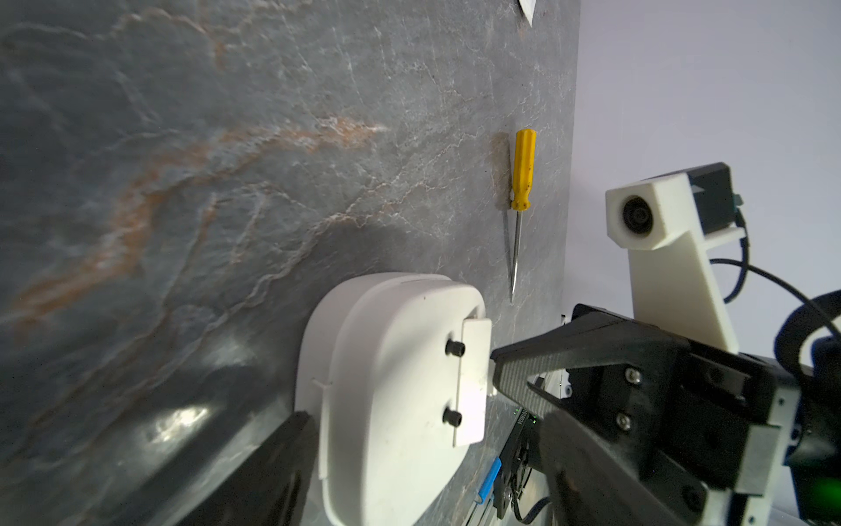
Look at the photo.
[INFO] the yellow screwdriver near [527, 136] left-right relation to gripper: right
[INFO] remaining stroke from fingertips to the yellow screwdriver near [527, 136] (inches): 9
